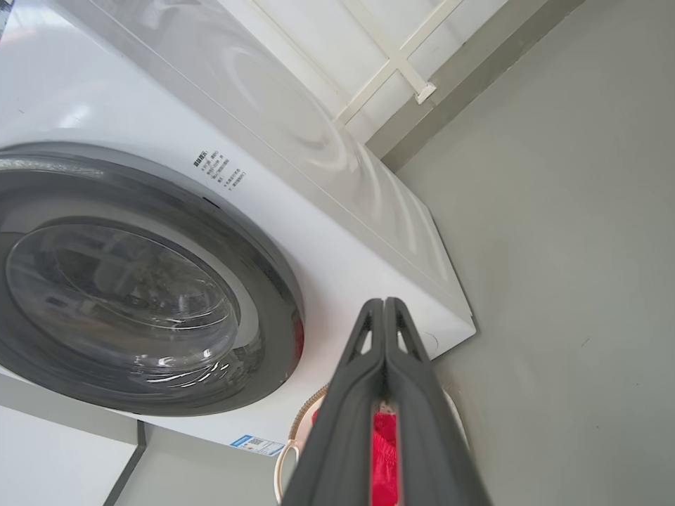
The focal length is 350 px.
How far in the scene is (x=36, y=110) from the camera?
0.371 meters

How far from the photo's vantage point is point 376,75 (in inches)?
49.66

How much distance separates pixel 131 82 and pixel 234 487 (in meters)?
1.047

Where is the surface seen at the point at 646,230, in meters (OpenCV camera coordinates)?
(0.457, -0.035, 0.467)

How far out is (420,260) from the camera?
599mm

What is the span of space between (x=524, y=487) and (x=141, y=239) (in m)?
0.601

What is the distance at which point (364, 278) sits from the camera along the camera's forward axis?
1.635ft

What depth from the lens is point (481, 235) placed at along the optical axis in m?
0.754

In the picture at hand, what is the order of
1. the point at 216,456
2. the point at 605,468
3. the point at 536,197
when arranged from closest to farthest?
the point at 605,468, the point at 536,197, the point at 216,456

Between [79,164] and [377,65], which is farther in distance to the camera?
[377,65]

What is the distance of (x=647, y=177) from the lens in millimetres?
514

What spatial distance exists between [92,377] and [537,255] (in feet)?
2.671

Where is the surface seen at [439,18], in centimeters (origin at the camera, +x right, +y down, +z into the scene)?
(33.6, -77.8, 116.9)

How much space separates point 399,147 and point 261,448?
3.366 ft

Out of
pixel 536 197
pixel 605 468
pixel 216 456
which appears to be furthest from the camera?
pixel 216 456

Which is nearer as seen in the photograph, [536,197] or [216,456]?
[536,197]

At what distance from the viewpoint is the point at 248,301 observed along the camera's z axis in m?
0.484

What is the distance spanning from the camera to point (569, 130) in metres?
0.720

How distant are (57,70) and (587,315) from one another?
69.0 centimetres

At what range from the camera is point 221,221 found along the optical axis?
1.289 ft

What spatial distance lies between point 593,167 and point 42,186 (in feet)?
2.675

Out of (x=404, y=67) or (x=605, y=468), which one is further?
(x=404, y=67)

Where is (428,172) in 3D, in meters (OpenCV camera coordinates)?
(0.294, -0.261, 1.127)
